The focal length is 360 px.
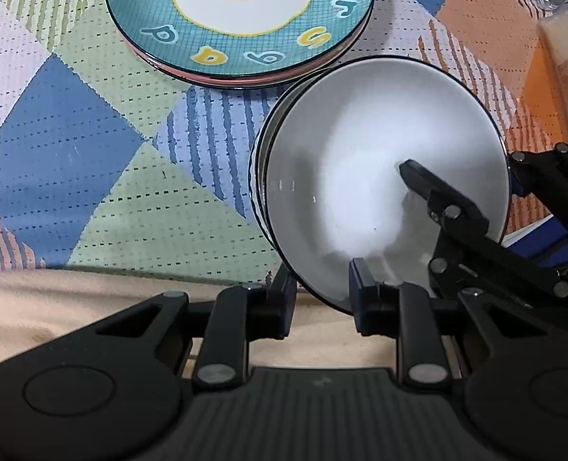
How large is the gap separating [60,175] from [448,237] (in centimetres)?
25.9

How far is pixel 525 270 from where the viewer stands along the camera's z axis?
0.403 feet

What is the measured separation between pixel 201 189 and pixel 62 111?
130 mm

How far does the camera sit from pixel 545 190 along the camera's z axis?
0.464 ft

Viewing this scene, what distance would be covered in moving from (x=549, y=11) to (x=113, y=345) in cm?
50.8

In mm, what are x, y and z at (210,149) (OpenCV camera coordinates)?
(-53, -57, 248)

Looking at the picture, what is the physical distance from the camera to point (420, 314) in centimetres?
8.3

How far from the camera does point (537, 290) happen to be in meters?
0.117

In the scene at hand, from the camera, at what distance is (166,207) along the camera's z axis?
0.245m

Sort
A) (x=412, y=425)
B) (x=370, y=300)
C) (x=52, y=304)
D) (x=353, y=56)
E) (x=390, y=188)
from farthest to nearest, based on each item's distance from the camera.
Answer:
1. (x=353, y=56)
2. (x=52, y=304)
3. (x=390, y=188)
4. (x=370, y=300)
5. (x=412, y=425)

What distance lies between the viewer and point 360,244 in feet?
0.607

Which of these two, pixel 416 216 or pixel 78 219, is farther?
pixel 78 219

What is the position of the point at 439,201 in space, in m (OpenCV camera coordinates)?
(0.077, -0.013, 0.167)

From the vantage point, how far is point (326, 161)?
0.179 m

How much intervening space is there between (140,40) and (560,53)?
0.398 metres

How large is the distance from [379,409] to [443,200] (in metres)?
0.136

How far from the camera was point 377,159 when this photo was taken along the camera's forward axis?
0.182 m

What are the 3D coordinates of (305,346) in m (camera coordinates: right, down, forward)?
(0.015, 0.088, 0.264)

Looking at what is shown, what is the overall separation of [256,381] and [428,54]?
12.04 inches

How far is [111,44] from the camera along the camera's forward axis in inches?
9.09

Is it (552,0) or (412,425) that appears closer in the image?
(412,425)

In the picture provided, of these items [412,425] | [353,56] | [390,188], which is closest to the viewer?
[412,425]
